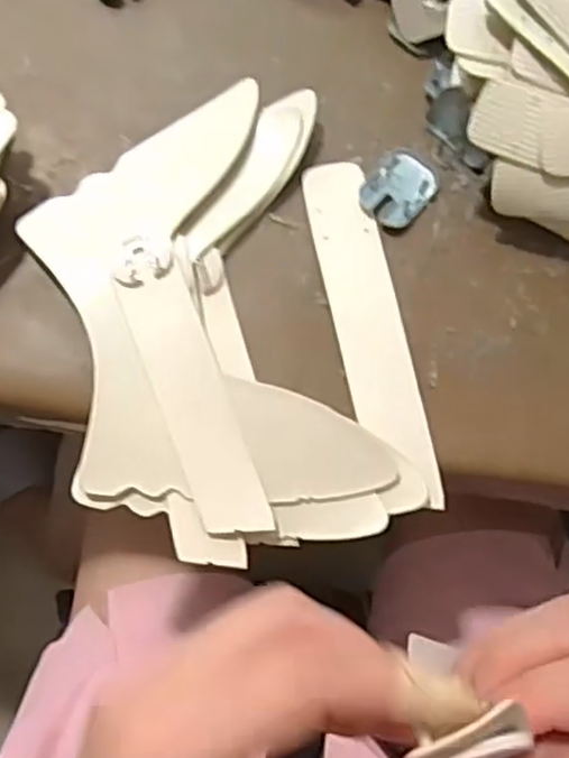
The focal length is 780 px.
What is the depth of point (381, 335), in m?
0.376
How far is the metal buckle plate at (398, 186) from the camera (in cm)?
39.2
